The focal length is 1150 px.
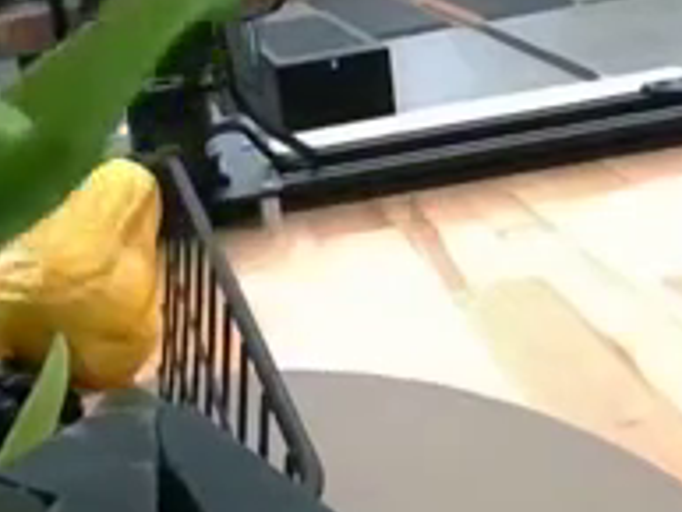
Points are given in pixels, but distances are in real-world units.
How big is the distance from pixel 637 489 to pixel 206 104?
423mm

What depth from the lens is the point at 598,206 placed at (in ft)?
2.359

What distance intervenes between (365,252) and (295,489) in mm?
602

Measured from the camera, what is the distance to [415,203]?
762 mm

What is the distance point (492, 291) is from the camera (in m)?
0.616

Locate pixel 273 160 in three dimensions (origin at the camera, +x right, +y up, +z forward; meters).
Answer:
(-0.048, 0.065, 0.798)

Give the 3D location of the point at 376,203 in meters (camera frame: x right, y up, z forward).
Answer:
(0.019, 0.034, 0.769)

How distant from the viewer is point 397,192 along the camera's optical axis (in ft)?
2.580

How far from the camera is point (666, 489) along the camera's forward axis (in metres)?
0.428

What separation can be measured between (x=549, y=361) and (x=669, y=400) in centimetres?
5.8

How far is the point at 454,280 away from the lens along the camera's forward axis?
0.636 m

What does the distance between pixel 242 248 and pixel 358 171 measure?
112mm

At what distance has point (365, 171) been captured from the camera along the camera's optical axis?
2.575 feet

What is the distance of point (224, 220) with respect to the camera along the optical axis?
761 mm
